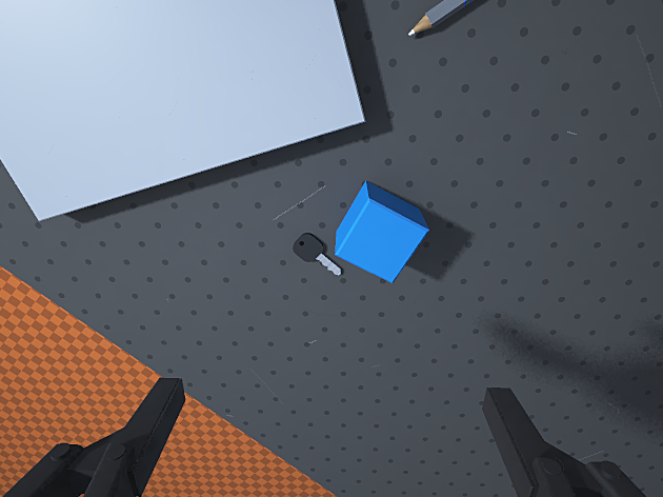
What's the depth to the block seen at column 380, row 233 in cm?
25 cm
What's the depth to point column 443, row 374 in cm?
35 cm
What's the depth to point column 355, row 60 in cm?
25 cm
